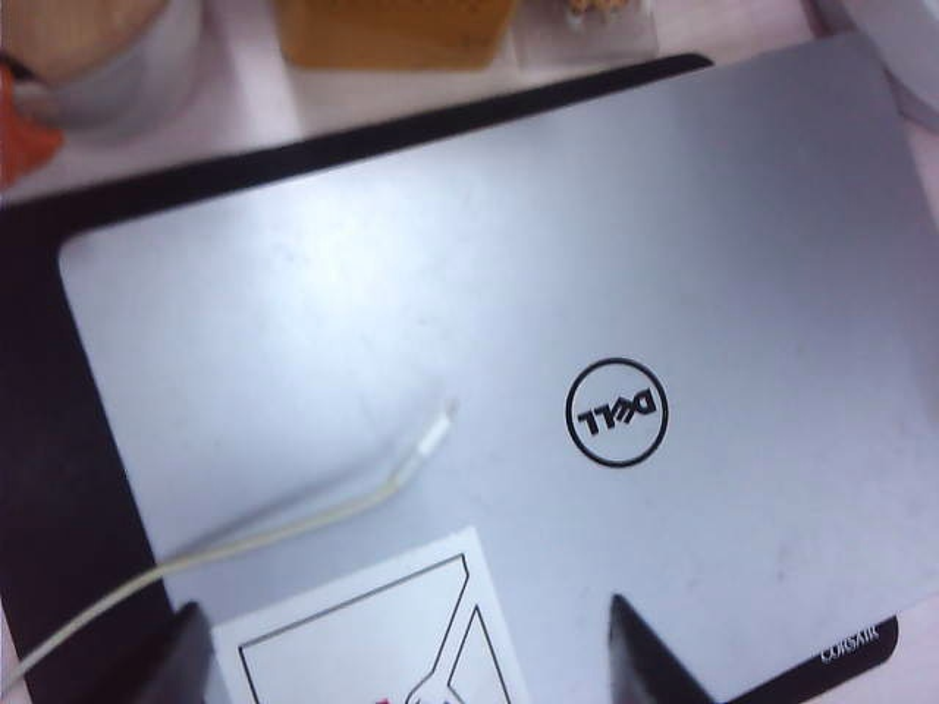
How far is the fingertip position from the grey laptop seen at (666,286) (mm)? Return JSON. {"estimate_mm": 197}
